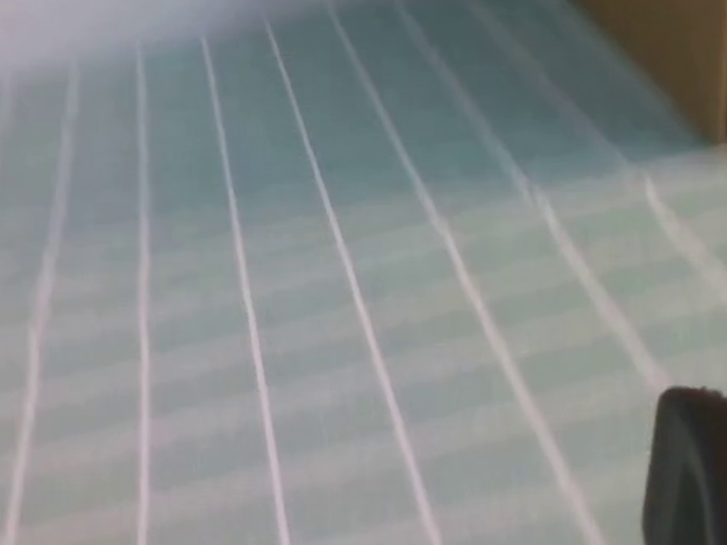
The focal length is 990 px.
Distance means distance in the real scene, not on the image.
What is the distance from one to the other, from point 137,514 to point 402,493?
9.1cm

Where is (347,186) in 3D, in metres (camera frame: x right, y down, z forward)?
(-0.008, -0.044, 0.504)

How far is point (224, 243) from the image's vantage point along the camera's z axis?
475 millimetres

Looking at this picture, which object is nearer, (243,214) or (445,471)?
(445,471)

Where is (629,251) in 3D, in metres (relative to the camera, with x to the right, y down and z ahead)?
(0.111, -0.009, 0.420)

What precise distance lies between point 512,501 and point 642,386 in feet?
0.23

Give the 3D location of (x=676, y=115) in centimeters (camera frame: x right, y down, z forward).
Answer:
(15.7, -7.9, 50.4)

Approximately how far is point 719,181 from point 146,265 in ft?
0.88

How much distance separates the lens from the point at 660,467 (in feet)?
0.38

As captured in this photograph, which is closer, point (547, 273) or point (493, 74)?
point (547, 273)

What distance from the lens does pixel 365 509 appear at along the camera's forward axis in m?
0.33

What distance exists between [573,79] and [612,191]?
4.88 inches

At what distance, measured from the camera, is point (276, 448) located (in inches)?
14.03

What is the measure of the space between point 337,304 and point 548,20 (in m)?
0.31

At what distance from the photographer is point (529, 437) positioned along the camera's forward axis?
1.127ft

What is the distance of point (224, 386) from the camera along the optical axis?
0.39 meters

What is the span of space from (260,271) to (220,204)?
2.83 inches

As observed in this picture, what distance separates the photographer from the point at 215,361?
1.319ft

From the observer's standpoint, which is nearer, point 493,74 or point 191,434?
point 191,434

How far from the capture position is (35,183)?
0.56 metres

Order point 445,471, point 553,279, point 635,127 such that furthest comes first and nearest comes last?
1. point 635,127
2. point 553,279
3. point 445,471

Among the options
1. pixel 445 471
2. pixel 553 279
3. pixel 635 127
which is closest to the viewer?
pixel 445 471

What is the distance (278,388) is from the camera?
384 mm
